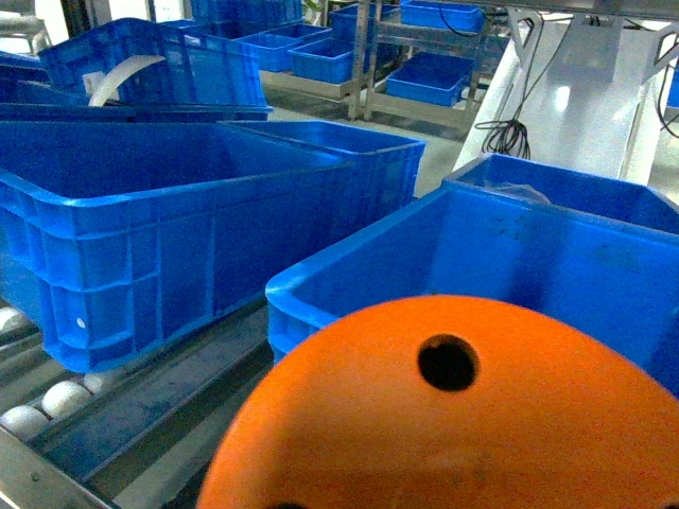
1. Which would the camera see as farther away: pixel [525, 287] or pixel [603, 108]?
pixel [603, 108]
2. I want to know how far pixel [601, 138] is from the camera. I need it in meters. Roughly is fine. Number only.
1.09
3. Depth reading at pixel [400, 341] (meters)? Roughly is fine. Number only.
0.10
